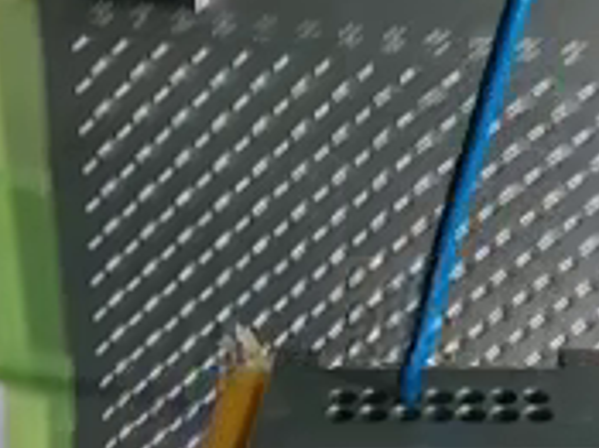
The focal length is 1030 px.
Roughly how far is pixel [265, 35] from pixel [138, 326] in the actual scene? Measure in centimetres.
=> 17.4 cm.
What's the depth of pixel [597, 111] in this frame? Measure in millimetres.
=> 438 mm.
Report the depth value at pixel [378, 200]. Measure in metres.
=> 0.485 m.
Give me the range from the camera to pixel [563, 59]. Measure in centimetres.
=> 43.5 cm.
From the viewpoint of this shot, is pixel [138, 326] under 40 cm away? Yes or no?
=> No.
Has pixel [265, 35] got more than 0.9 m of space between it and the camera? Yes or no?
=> No.
